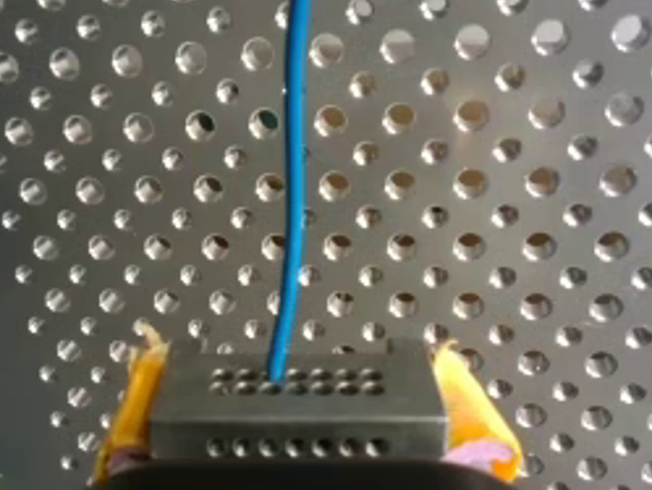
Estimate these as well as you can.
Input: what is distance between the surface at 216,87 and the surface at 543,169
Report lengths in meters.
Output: 0.098 meters
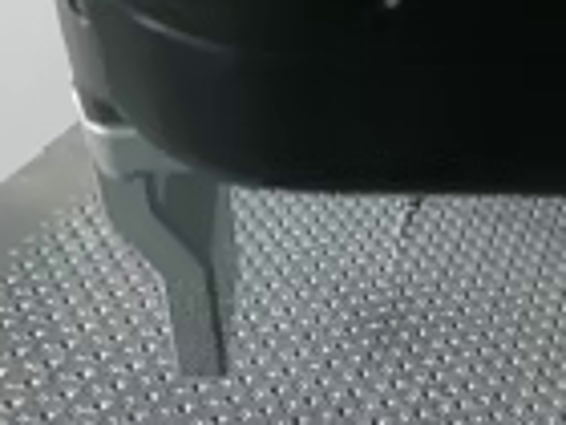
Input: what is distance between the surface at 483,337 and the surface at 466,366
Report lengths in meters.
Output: 0.035 meters
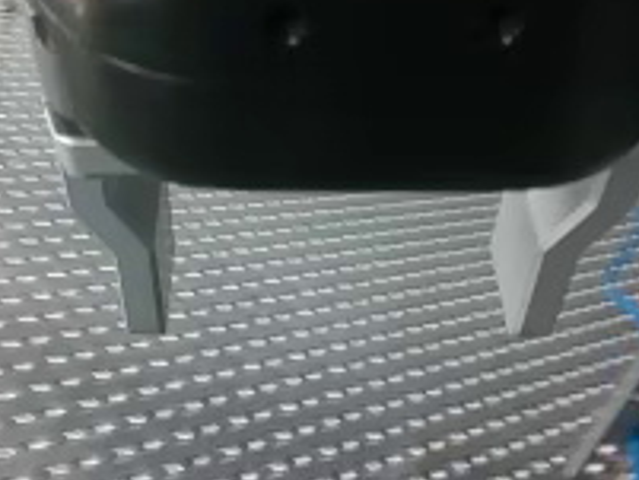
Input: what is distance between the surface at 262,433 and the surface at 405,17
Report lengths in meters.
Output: 0.339 meters
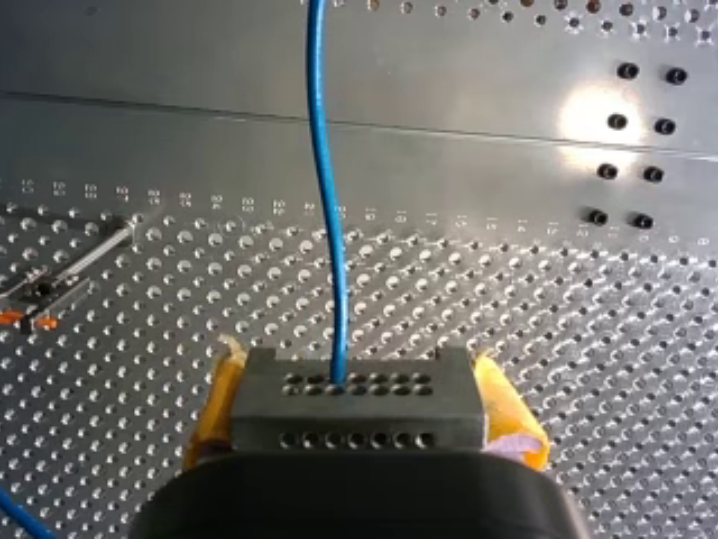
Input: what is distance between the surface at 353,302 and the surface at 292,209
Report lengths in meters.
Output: 0.075 meters
